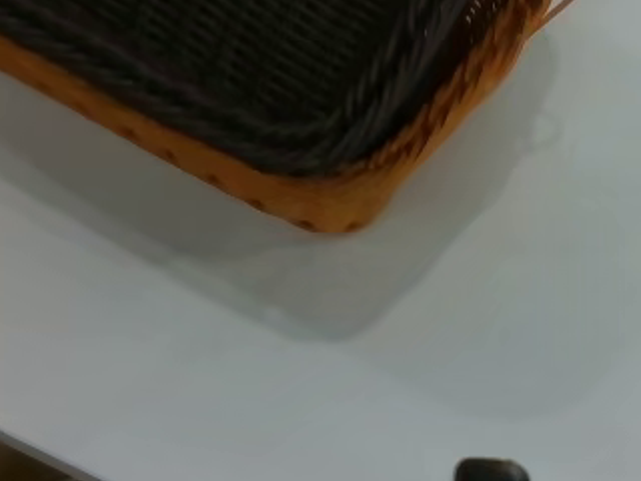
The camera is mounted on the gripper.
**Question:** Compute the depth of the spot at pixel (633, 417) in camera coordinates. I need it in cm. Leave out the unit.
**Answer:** 50.2

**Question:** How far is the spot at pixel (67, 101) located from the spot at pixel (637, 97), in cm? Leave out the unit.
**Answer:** 26.8

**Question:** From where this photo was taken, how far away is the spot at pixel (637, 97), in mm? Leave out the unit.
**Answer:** 579

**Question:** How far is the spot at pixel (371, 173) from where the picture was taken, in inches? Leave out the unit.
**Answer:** 17.6

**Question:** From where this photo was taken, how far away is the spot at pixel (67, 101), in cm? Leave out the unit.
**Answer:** 56.0

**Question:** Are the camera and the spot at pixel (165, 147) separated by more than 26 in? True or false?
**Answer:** False.

